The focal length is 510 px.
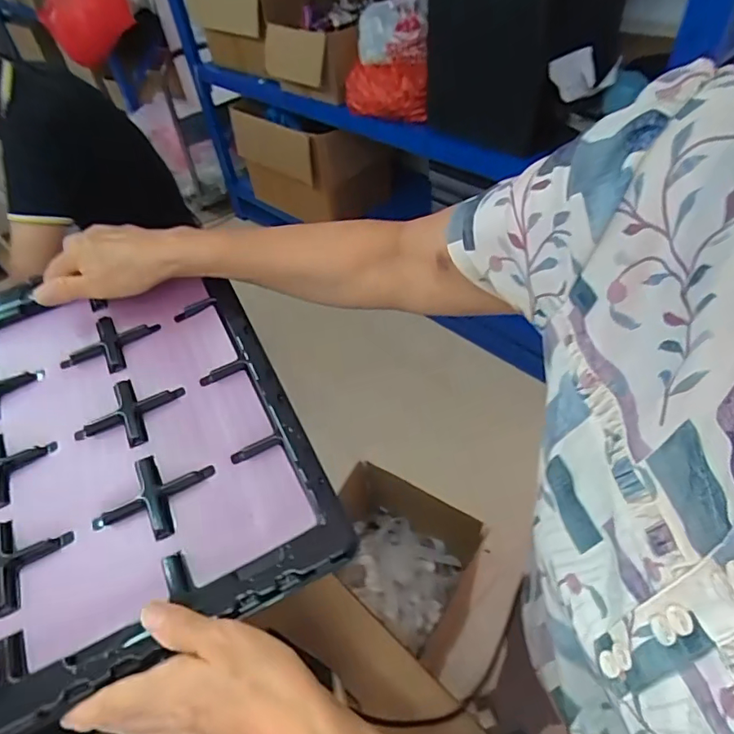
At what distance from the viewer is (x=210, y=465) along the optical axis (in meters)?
0.39

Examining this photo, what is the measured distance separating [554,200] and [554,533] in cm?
19.8

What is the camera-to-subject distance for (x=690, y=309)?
23.3 centimetres

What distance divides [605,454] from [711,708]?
117 millimetres

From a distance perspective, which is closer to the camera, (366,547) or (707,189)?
(707,189)

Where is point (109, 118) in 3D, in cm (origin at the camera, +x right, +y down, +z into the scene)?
(-57.7, -55.7, 115.3)

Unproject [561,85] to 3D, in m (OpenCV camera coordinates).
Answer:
(0.430, -0.623, 1.135)

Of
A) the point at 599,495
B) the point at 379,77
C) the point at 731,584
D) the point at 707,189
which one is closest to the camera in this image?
the point at 731,584

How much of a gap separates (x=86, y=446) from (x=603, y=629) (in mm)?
382

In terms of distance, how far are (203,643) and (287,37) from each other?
5.551ft

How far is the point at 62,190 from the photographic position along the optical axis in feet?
3.63

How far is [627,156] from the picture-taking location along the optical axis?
0.25m

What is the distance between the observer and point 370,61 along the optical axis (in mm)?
1381

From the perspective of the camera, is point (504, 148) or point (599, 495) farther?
point (504, 148)

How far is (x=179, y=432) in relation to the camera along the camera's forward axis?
1.346ft

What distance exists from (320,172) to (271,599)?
5.488 ft

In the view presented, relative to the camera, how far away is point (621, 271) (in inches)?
10.39

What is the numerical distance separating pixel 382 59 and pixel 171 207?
68.4cm

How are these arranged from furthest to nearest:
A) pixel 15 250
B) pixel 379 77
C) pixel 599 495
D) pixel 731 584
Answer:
pixel 379 77 > pixel 15 250 > pixel 599 495 > pixel 731 584

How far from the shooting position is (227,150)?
7.368 feet

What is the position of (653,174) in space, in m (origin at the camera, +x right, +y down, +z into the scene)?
(0.135, -0.090, 0.242)

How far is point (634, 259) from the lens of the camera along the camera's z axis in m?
0.26
